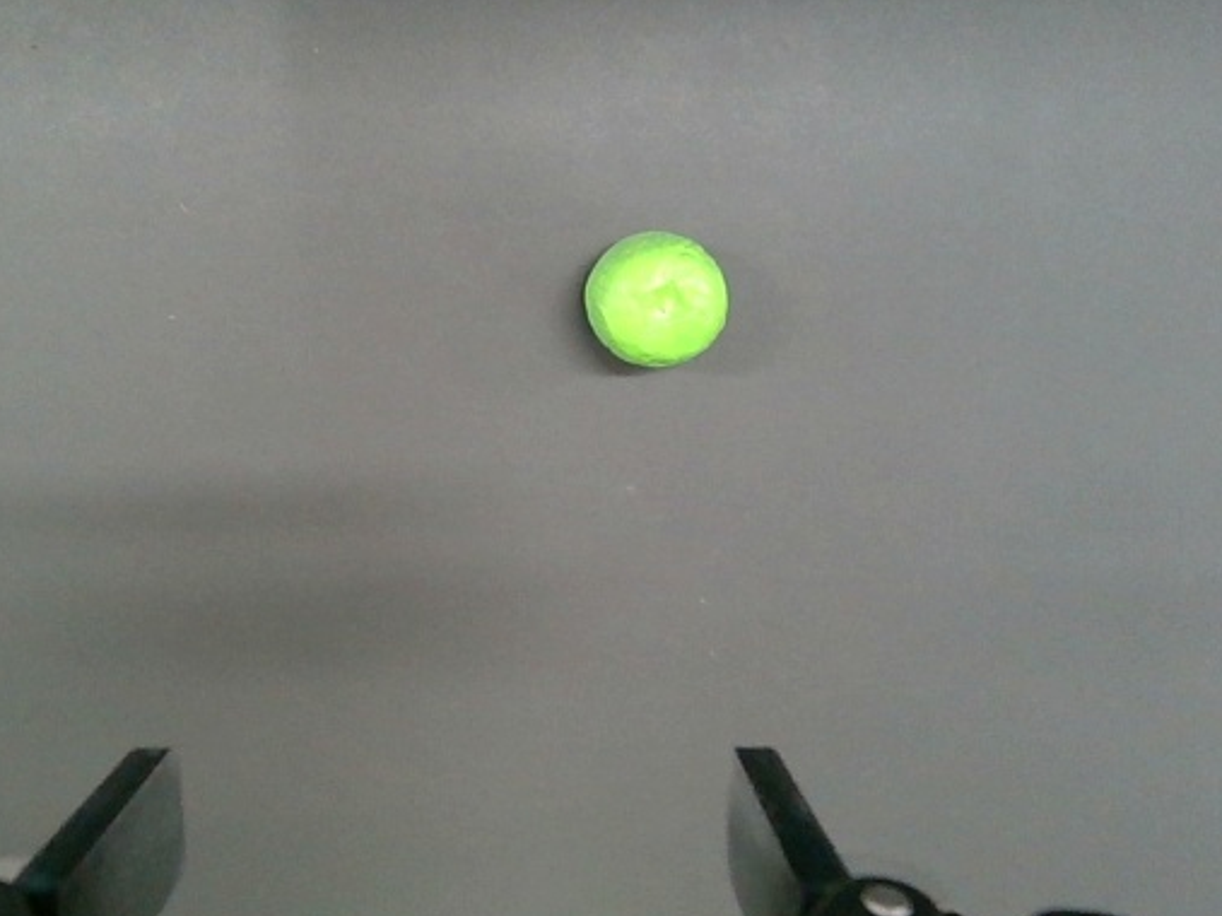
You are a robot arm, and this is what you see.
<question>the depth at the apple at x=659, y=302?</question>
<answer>Somewhere near 47 cm.</answer>
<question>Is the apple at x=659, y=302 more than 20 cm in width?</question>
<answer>no</answer>
